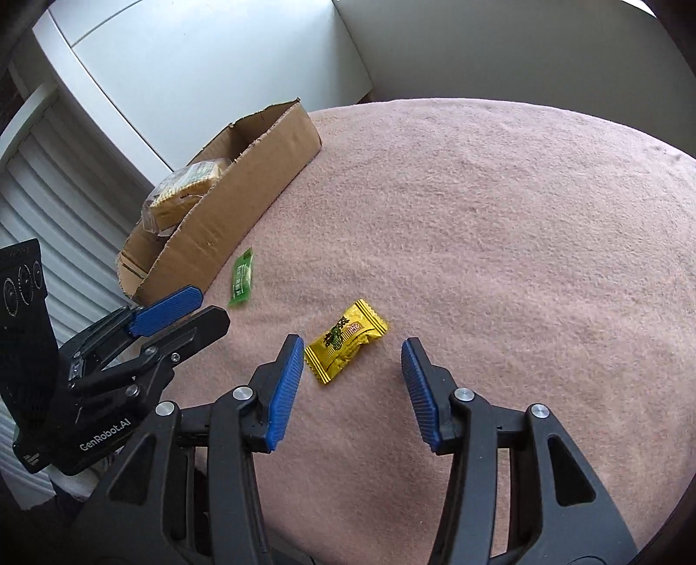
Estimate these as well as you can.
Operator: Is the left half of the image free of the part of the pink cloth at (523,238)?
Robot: Yes.
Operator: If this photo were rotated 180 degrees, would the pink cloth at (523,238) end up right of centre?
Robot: No.
